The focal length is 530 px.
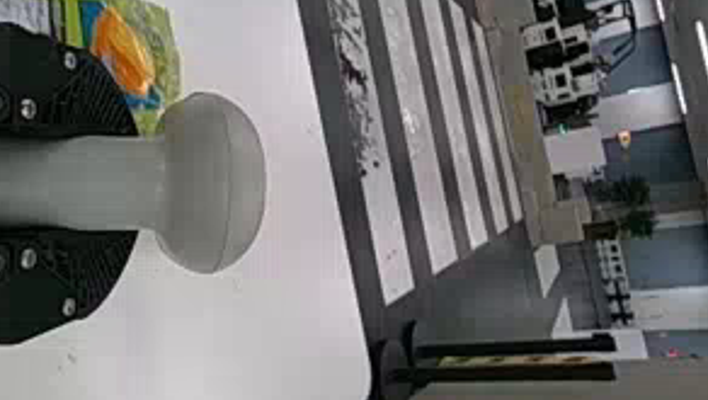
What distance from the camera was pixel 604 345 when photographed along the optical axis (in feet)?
7.84

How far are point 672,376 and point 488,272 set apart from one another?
1966 millimetres

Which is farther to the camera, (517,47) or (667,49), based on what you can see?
(667,49)

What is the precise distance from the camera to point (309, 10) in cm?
234.5

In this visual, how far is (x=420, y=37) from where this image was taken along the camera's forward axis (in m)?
3.84

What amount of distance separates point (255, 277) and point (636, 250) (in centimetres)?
1433.9

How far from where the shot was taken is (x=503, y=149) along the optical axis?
5.93 m

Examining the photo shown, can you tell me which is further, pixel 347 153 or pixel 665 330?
pixel 665 330

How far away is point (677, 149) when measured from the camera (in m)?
12.69

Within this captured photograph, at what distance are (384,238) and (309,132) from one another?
2.06 meters

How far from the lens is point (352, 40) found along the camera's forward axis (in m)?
2.73

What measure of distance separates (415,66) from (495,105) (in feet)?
8.75

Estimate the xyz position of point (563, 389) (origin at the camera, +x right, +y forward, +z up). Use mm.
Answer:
(914, 2458, -834)

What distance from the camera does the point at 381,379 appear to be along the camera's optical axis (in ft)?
7.48

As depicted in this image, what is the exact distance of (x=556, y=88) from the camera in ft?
28.28

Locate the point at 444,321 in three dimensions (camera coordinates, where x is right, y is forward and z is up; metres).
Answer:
(0.523, 3.211, -0.713)

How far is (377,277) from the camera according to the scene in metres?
2.49

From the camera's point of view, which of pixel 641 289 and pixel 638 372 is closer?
pixel 638 372

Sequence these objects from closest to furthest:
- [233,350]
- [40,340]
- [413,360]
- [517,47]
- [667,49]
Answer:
[40,340] < [233,350] < [413,360] < [517,47] < [667,49]

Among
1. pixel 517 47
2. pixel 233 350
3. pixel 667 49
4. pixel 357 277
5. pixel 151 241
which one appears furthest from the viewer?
pixel 667 49

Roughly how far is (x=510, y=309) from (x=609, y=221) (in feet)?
31.94

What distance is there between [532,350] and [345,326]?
2.12m

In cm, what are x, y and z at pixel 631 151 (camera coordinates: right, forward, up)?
(646.6, 1303.6, 116.2)
